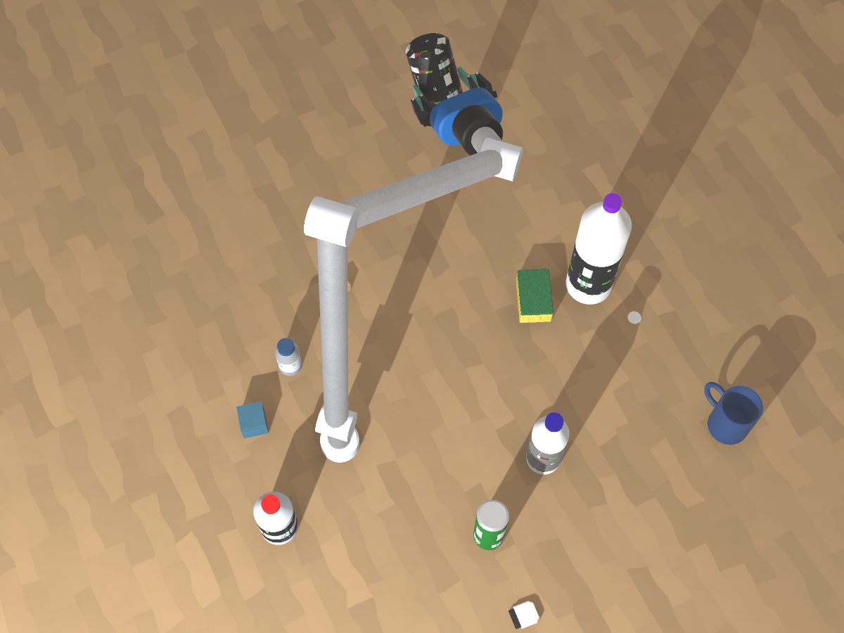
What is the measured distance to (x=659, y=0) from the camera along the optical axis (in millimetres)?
2590

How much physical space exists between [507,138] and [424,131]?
0.168m

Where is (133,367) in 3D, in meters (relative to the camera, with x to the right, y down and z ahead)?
(-0.530, 0.094, 2.230)

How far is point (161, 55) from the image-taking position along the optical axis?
2523 millimetres

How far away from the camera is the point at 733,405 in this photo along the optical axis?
2188mm

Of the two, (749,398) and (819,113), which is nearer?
(749,398)

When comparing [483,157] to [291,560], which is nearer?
[483,157]

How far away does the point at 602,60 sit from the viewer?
2.524 m

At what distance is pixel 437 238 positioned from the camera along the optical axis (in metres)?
2.345

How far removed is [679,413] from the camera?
219.8cm

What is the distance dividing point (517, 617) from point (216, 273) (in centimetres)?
85.3

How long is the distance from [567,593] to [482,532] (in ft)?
0.653

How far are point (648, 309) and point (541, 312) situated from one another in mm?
212

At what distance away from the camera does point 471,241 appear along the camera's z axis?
92.25 inches

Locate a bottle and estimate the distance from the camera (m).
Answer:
(276, 518), 1.992 m

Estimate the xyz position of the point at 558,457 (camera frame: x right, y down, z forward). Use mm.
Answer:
(234, 242, 2079)

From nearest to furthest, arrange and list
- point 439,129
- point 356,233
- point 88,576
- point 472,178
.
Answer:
point 472,178
point 439,129
point 88,576
point 356,233

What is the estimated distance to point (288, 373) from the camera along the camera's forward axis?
2215 millimetres
